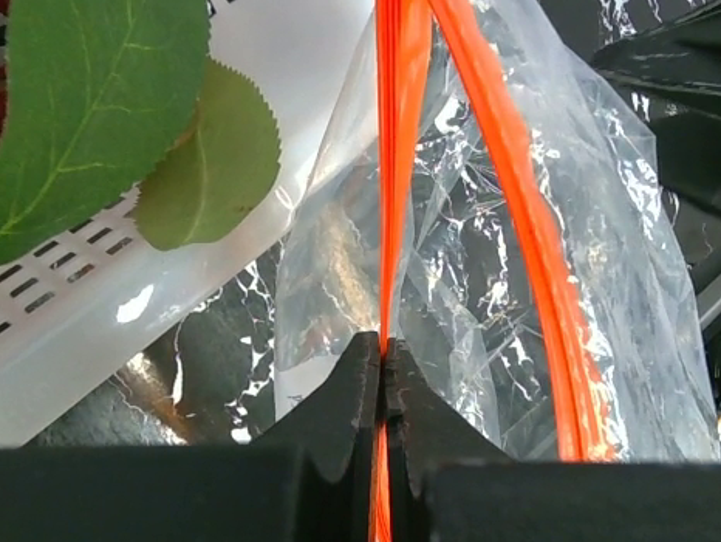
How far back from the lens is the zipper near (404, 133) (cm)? Close to 11 centimetres.
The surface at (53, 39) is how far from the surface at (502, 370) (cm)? They're about 30 centimetres apart.
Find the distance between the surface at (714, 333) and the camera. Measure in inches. Maybe 18 inches.
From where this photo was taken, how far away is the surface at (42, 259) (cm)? Approximately 15 centimetres.
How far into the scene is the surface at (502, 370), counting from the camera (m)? Maybe 0.34 metres.
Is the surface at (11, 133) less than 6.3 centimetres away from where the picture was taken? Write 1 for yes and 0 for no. 0
